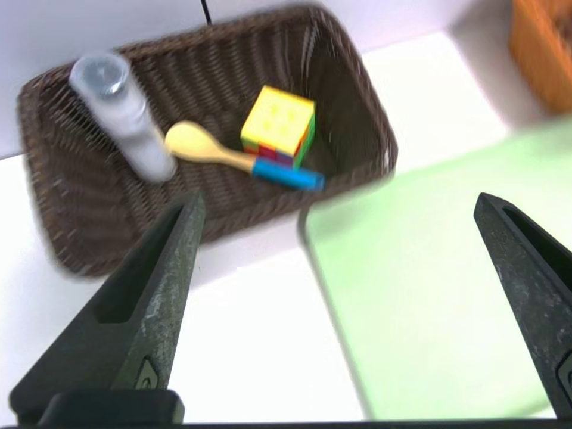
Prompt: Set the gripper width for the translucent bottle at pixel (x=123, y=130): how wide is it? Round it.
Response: 4 cm

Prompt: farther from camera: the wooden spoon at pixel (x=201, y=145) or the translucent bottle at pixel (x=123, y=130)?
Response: the wooden spoon

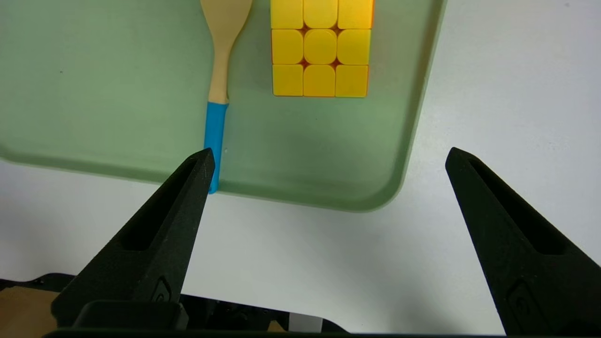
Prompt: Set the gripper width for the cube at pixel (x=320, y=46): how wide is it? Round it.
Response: 2 cm

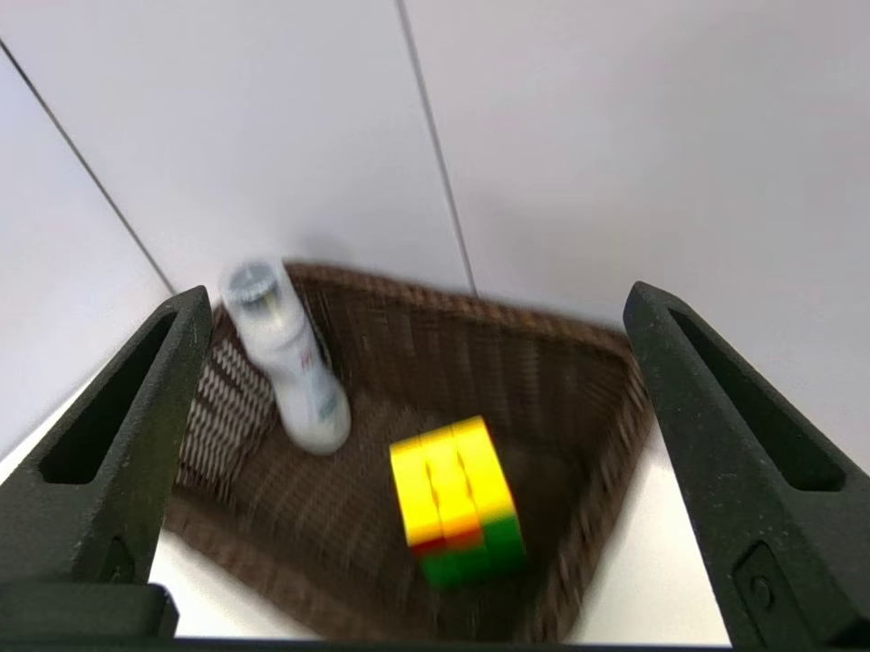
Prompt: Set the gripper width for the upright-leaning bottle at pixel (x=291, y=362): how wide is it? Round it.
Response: 4 cm

